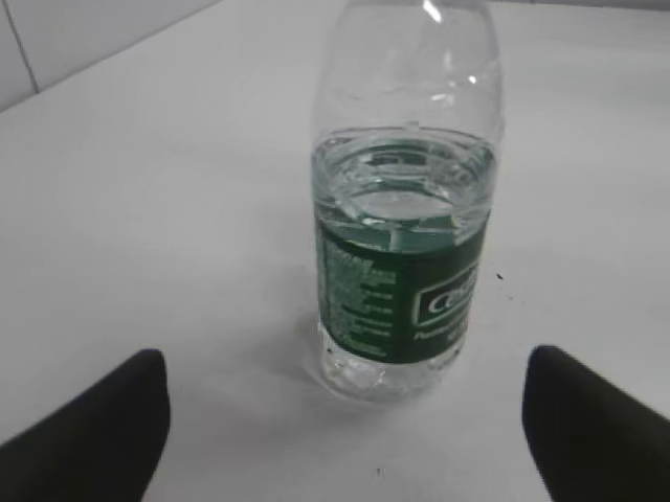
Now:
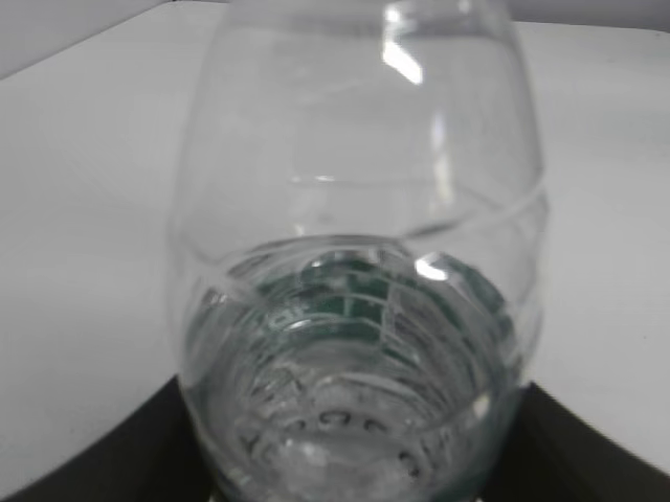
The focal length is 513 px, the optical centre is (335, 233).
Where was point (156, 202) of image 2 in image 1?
[249, 143]
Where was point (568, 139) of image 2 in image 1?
[589, 101]
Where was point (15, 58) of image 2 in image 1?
[125, 35]
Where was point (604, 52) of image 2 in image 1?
[635, 29]
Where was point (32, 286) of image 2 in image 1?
[168, 195]
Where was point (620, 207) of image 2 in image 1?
[623, 152]
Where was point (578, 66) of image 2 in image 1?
[609, 41]
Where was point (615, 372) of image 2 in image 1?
[595, 260]
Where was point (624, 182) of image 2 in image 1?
[631, 134]
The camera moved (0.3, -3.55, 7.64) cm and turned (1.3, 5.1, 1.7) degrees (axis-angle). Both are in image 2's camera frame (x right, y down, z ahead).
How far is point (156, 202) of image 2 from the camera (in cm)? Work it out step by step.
Match in image 1: (249, 143)
Lens distortion: small
Corrected for the turn = (249, 143) rotated by (-1.3, -5.1, -1.7) degrees = (199, 157)
Shift in y = 157 - 202 = -45 px
Pixels from centre = 157 - 233 = -76 px
Depth = (focal length × move down - pixels from centre × move ahead) / shift = (513 × (-3.55) - (-76) × 7.64) / (-45) = (-1821.15 - (-580.64)) / (-45) = -1240.51 / (-45) = 27.6 cm
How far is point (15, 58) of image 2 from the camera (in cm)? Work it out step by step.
Match in image 1: (125, 35)
Lens distortion: small
Corrected for the turn = (125, 35) rotated by (-1.3, -5.1, -1.7) degrees = (66, 47)
Shift in x = 66 - 15 = 51 px
Pixels from centre = 66 - 335 = -269 px
Depth = (focal length × move right - pixels from centre × move ahead) / shift = (513 × 0.3 - (-269) × 7.64) / 51 = (153.9 - (-2055.16)) / 51 = 2209.06 / 51 = 43.3 cm
